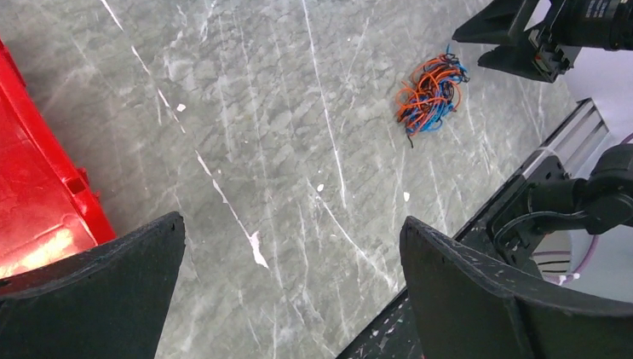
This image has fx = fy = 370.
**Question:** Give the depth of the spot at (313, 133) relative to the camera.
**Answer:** 35.9 cm

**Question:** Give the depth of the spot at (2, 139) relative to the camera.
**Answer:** 23.6 cm

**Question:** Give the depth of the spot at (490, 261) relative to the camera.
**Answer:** 9.8 cm

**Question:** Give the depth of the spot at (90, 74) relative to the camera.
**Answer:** 27.2 cm

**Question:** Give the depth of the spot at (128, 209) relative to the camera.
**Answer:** 26.8 cm

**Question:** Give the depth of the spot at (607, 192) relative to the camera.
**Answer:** 38.5 cm

